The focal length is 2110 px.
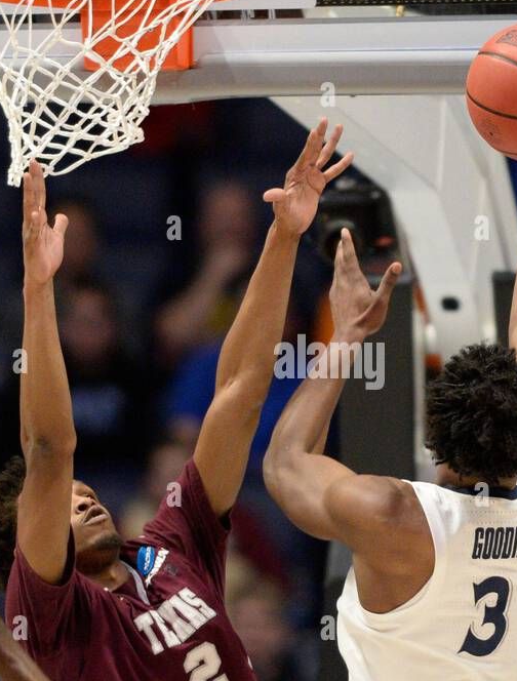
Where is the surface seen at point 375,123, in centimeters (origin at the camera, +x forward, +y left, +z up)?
(461, -26, 47)

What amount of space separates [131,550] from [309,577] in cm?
298

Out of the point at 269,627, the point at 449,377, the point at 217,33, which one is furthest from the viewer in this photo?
the point at 269,627

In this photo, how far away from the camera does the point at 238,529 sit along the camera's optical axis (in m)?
7.06

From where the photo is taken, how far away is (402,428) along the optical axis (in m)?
4.91

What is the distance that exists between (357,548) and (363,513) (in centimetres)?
7

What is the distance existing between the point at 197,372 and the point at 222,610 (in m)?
3.17

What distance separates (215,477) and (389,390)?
75 centimetres

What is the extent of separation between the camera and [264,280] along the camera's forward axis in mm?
4059

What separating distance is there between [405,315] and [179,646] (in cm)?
114

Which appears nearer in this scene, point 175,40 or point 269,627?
point 175,40

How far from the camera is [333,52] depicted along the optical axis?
437 centimetres

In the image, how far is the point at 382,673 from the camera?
372cm

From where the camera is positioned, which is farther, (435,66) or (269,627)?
(269,627)

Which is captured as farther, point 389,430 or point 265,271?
point 389,430

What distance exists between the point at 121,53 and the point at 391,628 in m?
1.33

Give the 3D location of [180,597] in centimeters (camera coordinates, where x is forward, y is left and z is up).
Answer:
(421, 16, -51)

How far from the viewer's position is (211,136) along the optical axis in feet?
26.8

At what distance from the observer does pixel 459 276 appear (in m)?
4.74

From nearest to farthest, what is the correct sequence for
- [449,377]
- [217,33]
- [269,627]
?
1. [449,377]
2. [217,33]
3. [269,627]

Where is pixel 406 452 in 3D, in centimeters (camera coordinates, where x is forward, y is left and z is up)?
(488, -34, -26)

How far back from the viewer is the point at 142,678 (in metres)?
4.15

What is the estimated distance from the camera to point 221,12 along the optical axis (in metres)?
4.43
